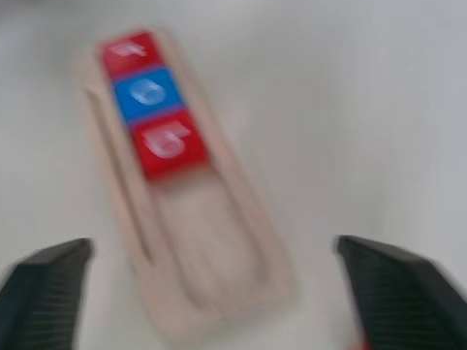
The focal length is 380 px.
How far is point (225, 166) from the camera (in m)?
0.183
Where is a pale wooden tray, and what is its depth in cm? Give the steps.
Pixel: (210, 261)
Endpoints: (115, 202), (237, 161)
Size in the image = sqrt((237 - 115)**2 + (202 - 161)**2) = 129 px
True size ~ 6.1 cm
Depth = focal length * true size / size in the image = 380 * 6.1 / 129 = 18.0 cm
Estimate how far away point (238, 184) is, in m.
0.178
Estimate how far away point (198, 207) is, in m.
0.175
